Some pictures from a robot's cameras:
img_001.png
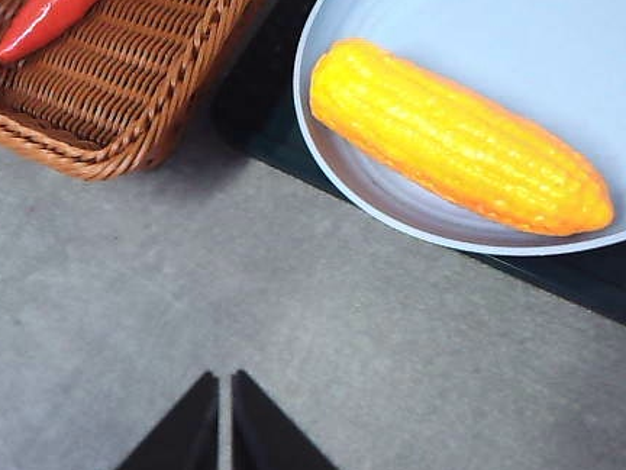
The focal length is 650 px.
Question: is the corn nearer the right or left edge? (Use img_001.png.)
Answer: right

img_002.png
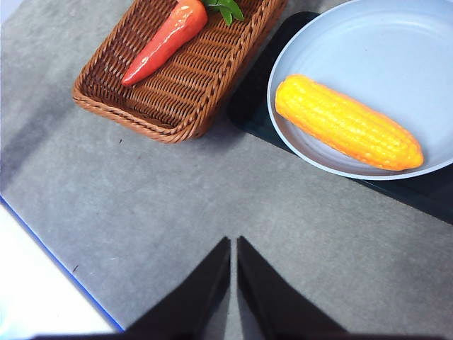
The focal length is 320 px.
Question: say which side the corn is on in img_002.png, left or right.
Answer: right

